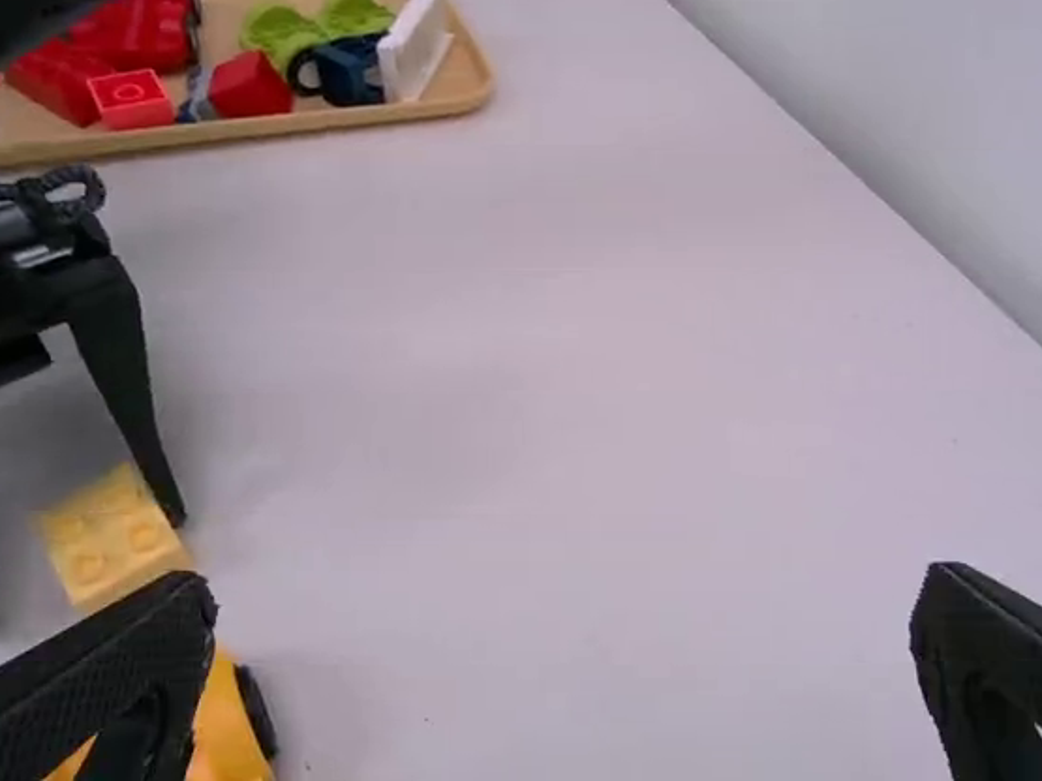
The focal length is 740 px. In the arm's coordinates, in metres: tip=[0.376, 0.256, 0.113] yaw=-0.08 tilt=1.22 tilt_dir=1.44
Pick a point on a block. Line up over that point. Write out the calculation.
Block: at (113, 541)
Going straight down, the gripper lands: below the image
Error right in the image ≈ -0.125 m
Error up in the image ≈ 0.069 m
Image right, in the arm's axes = (cos(yaw), sin(yaw)) = (cos(-0.08), sin(-0.08)) = (0.997, -0.080)
Image up, in the arm's axes = (-sin(yaw), cos(yaw)) = (0.080, 0.997)
Move = error right × image right + error up × image up = -0.125 × (0.997, -0.080) + 0.069 × (0.080, 0.997) = (-0.119, 0.079) m
New position = tip + move = (0.376, 0.256) + (-0.119, 0.079) = (0.257, 0.335) m
Length of the move = √((-0.119)² + 0.079²) = 0.143 m
Lined up already (within 0.02 m)? 0.143 ≥ 0.02, so no
